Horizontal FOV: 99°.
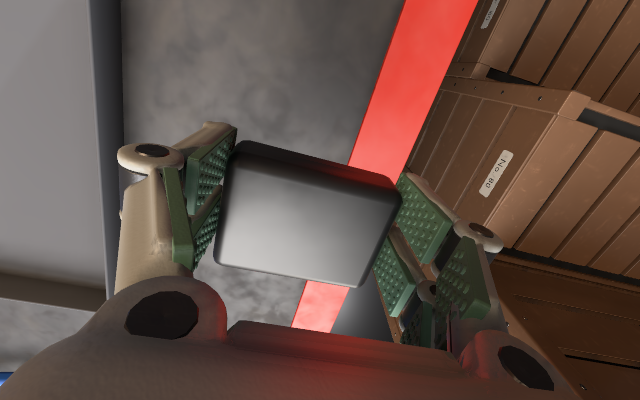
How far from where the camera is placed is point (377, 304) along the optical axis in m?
1.352

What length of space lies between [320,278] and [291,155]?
63 mm

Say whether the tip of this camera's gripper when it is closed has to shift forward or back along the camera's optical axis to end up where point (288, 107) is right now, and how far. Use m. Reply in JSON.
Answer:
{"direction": "forward", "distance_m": 0.101}

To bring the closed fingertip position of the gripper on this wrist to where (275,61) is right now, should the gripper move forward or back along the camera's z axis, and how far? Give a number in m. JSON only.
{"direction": "forward", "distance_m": 0.085}

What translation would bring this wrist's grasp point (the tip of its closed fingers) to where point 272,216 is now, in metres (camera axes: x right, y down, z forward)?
(-0.016, 0.003, -0.009)

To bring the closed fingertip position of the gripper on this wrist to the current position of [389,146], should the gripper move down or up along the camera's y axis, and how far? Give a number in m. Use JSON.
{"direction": "up", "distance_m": 0.051}

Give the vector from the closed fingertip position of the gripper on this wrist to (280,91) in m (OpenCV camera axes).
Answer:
(-0.027, -0.092, 0.095)

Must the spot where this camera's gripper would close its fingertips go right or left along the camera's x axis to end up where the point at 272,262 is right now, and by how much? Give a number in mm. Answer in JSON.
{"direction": "left", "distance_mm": 18}

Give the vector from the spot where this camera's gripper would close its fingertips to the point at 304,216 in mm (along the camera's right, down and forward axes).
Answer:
(-2, 4, -8)

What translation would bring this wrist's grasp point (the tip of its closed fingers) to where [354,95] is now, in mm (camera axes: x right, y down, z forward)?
(33, -90, 98)

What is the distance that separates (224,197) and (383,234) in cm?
7.3

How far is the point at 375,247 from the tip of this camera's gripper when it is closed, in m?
0.037

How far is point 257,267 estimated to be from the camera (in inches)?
5.21

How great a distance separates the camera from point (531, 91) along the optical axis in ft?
1.239

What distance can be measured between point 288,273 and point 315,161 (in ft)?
0.185

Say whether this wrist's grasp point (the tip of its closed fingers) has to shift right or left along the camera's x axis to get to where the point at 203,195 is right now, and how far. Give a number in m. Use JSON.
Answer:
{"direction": "left", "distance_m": 0.036}

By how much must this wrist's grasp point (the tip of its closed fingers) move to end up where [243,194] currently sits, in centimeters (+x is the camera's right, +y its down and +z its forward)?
(-2.7, -0.6, -1.5)

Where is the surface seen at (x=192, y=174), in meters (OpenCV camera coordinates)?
(-0.039, -0.008, 0.084)

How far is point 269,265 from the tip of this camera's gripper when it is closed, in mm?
34

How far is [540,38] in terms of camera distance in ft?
1.644
